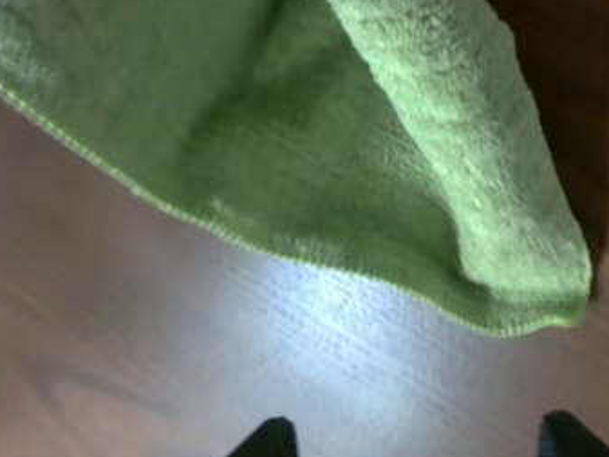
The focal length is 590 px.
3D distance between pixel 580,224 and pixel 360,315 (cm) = 10.0
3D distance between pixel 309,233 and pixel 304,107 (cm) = 4.4
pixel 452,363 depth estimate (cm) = 23.6
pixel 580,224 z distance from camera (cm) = 19.6
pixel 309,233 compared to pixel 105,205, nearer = pixel 309,233
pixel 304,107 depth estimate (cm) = 20.8
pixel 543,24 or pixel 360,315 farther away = pixel 360,315
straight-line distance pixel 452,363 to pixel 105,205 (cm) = 18.4
